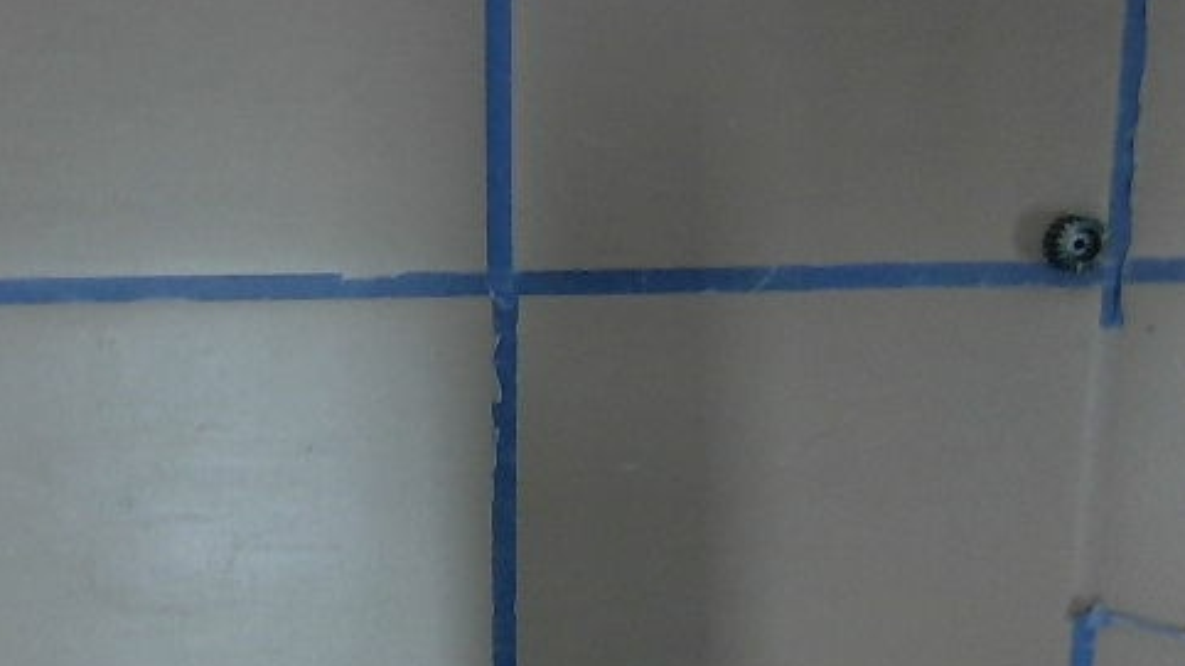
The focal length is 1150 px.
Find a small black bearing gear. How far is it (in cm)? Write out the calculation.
Position in the image: (1073, 246)
Endpoints: (1043, 243), (1105, 243)
Size in pixels = 1105 − 1043 = 62 px
Actual size ≈ 2.3 cm
Distance from the camera = focal length × actual size ÷ size in pixels = 1150 × 2.3 ÷ 62 = 42.7 cm
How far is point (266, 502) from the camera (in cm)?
46.0
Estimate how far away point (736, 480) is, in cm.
46.1
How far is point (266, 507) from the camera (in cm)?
46.0
